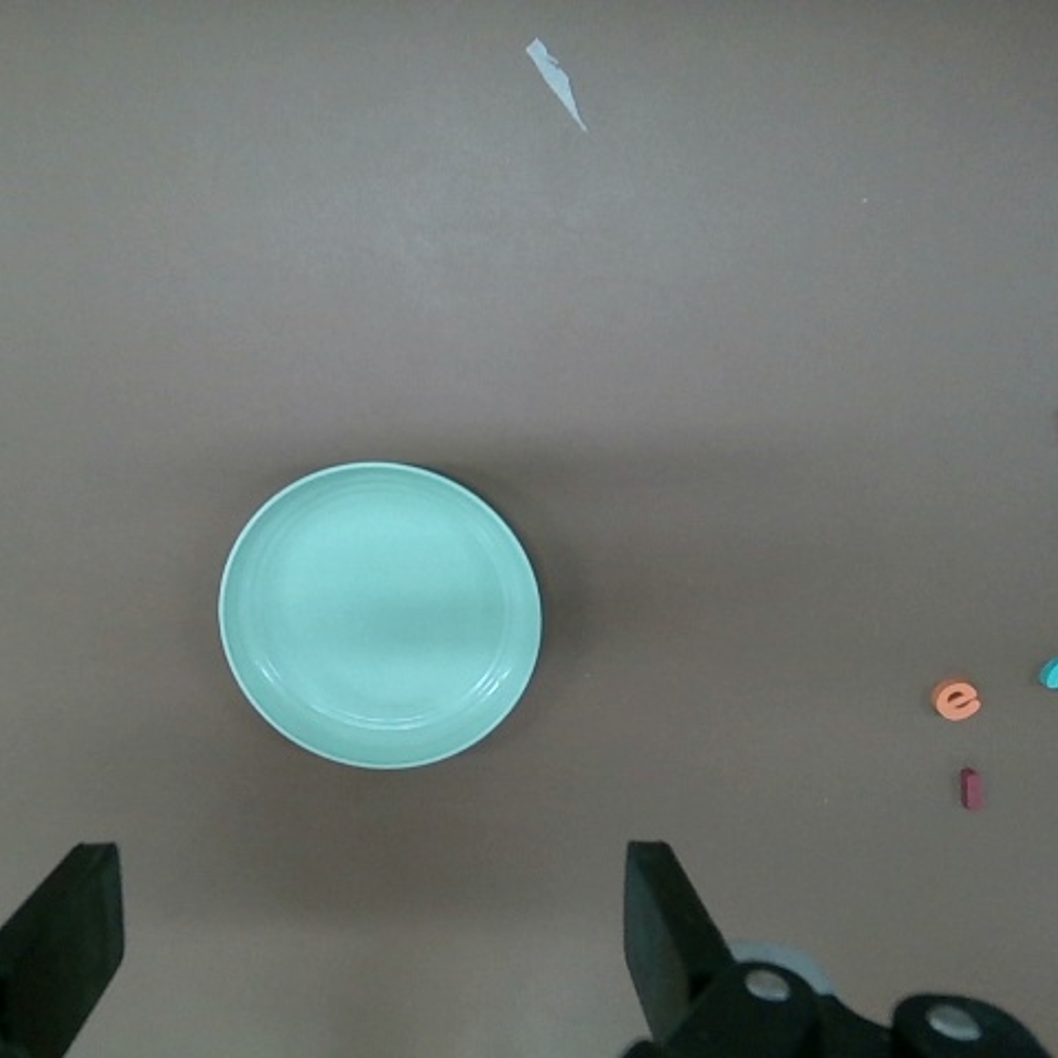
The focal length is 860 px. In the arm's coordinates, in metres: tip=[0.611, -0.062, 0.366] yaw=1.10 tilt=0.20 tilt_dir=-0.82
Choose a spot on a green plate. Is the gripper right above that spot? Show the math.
Green plate: pixel (382, 600)
Where the gripper would land: (453, 483)
Gap right in the image ≈ -0.046 m
Gap up in the image ≈ -0.079 m
Image right, in the arm's axes = (cos(yaw), sin(yaw)) = (cos(1.10), sin(1.10)) = (0.454, 0.891)
Image up, in the arm's axes = (-sin(yaw), cos(yaw)) = (-0.891, 0.454)
Move = gap right · image right + gap up · image up = -0.046 · (0.454, 0.891) + (-0.079) · (-0.891, 0.454) = (0.050, -0.077) m
Goal = tip + move = (0.611, -0.062) + (0.050, -0.077) = (0.661, -0.139) m
Length of the move = √(0.050² + (-0.077)²) = 0.092 m
Lined up (within 0.02 m)? 0.092 ≥ 0.02, so no
